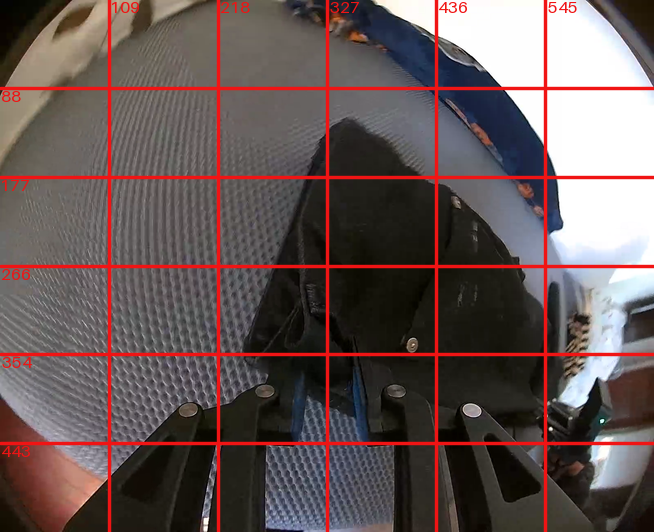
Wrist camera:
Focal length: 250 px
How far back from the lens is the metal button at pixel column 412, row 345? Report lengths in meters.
0.147 metres
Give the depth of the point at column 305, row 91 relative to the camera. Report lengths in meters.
0.173 metres
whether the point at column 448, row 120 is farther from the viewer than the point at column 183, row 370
yes
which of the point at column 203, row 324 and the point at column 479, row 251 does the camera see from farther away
the point at column 479, row 251
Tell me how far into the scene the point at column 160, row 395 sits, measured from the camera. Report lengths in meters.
0.092 metres
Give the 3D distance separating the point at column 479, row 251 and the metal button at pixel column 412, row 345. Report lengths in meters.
0.103 metres
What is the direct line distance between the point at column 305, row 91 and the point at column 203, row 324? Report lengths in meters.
0.196 metres
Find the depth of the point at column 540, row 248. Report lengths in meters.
0.402 metres
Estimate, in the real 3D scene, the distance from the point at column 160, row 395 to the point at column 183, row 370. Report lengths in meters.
0.019 metres
